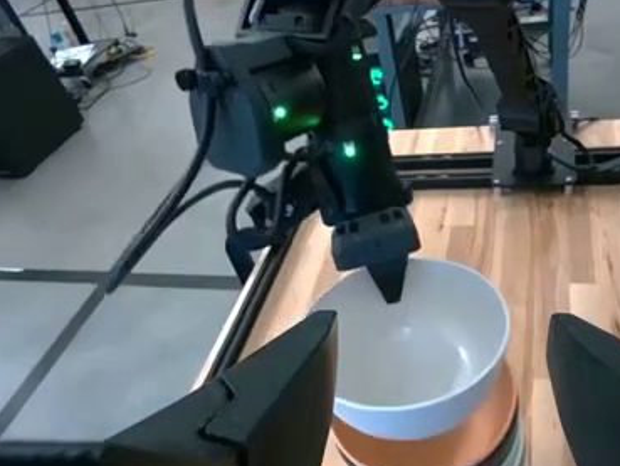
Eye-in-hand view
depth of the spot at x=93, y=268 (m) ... 2.50
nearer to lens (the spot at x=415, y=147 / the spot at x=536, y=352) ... spot at x=536, y=352
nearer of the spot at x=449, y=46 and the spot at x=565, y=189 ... spot at x=565, y=189
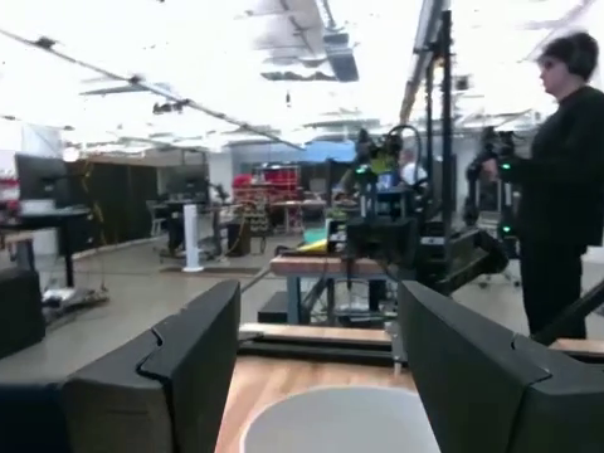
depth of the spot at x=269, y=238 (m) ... 6.06
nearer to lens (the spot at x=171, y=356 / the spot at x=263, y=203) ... spot at x=171, y=356
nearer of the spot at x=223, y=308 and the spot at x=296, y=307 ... spot at x=223, y=308
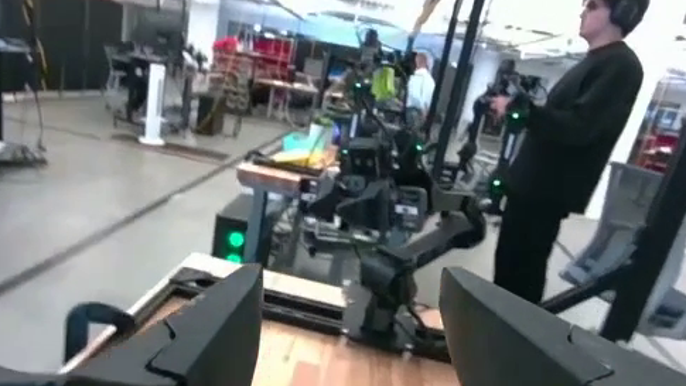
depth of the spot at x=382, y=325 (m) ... 0.76
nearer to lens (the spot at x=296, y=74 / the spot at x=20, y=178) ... spot at x=20, y=178
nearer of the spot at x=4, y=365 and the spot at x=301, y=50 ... spot at x=4, y=365
